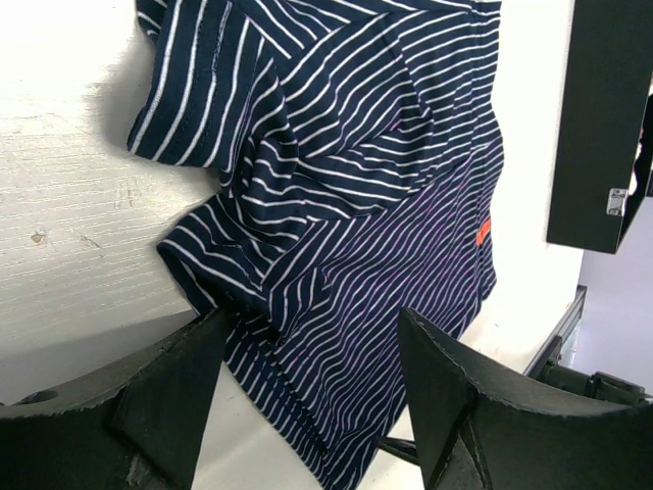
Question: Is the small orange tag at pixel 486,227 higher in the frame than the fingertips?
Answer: Yes.

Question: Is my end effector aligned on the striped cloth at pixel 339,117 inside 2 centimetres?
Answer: No.

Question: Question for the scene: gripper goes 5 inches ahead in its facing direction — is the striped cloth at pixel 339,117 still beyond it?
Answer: No.

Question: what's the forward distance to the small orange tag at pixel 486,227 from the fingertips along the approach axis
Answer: About 14.8 centimetres.

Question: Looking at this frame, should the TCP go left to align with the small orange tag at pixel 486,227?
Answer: No.

